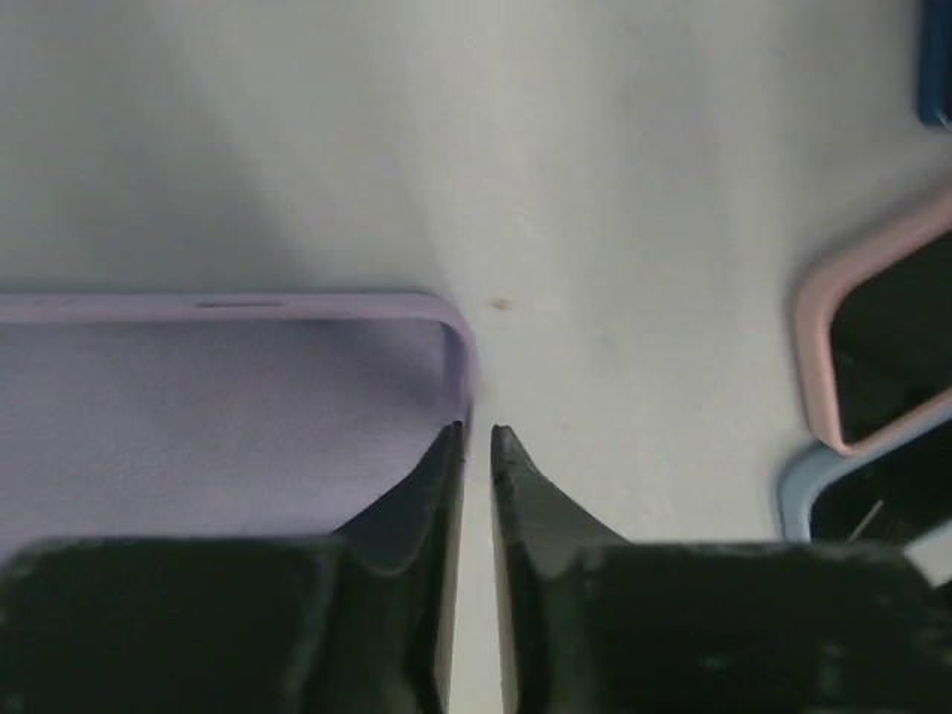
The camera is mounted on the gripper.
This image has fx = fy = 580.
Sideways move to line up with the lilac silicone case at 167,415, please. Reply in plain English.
About 7.4 cm to the left, I think.
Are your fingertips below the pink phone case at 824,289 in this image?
Yes.
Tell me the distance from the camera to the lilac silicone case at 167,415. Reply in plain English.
Close to 14.0 cm.
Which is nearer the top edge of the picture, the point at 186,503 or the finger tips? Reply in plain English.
The finger tips are closer to the top edge than the point at 186,503.
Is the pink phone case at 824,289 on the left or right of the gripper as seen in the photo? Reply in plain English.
Right!
